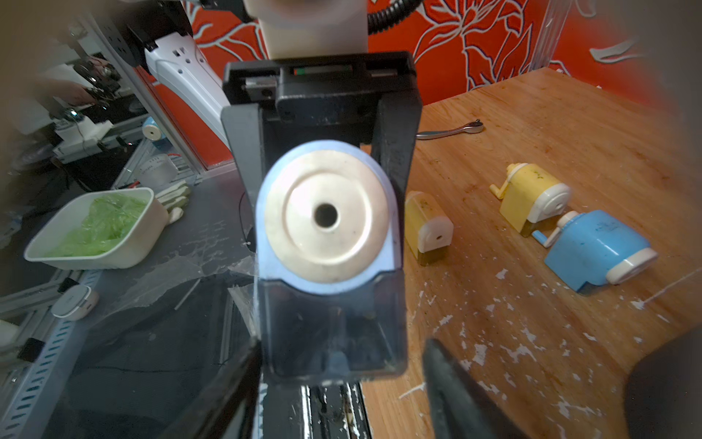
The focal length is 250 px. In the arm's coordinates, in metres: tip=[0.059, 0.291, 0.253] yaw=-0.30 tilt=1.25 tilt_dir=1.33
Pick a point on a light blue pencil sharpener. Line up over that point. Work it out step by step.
Light blue pencil sharpener: at (600, 253)
Going straight down, the gripper lands at: (345, 354)
Offset right in the image ≈ 0.260 m
Offset up in the image ≈ 0.136 m
Image right, in the arm's axes = (cos(yaw), sin(yaw)) = (cos(-0.30), sin(-0.30)) = (0.955, -0.296)
Image up, in the arm's axes = (-sin(yaw), cos(yaw)) = (0.296, 0.955)
Move = offset right × image right + offset up × image up = 0.260 × (0.955, -0.296) + 0.136 × (0.296, 0.955) = (0.289, 0.053) m
Goal = tip + move = (0.059, 0.291) + (0.289, 0.053) = (0.348, 0.344) m
Distance to move = √(0.289² + 0.053²) = 0.294 m
Lined up before moving (within 0.02 m)? 0.294 ≥ 0.02, so no
